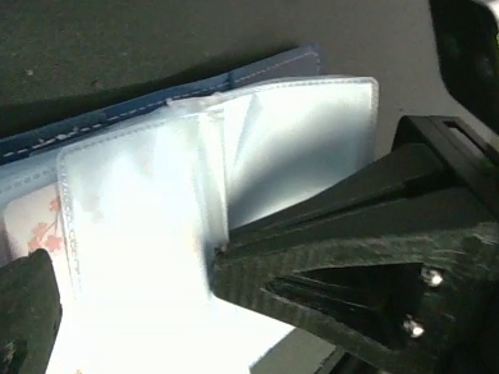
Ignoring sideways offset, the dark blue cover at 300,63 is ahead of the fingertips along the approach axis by 4.6 inches.
